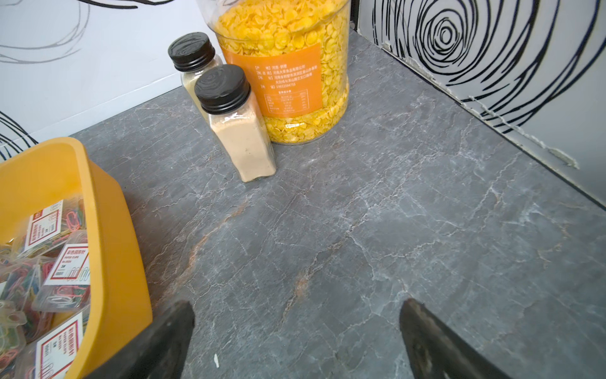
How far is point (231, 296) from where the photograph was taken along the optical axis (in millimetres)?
190

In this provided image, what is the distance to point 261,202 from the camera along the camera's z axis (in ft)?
0.760

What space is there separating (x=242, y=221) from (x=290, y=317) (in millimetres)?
98

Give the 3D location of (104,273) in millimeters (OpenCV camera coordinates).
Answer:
(-130, 53, 143)

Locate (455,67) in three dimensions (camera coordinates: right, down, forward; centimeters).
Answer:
(22.7, -16.2, 30.2)

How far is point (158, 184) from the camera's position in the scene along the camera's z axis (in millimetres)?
268

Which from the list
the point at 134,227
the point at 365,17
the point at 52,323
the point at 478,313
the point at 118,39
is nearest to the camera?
the point at 478,313

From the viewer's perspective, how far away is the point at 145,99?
39.4 cm

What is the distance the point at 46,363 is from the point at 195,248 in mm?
122

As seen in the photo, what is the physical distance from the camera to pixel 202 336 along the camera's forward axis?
0.178 m

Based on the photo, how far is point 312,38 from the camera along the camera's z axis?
170 mm

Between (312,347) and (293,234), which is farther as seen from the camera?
(293,234)

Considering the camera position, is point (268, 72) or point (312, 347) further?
point (268, 72)

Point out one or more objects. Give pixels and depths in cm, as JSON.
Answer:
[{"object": "tabletop", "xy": [361, 229], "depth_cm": 20.1}]

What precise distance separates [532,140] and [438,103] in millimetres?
119

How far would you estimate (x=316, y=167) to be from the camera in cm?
24.3

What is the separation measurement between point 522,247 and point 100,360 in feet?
1.028

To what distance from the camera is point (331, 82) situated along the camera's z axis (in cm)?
21.1
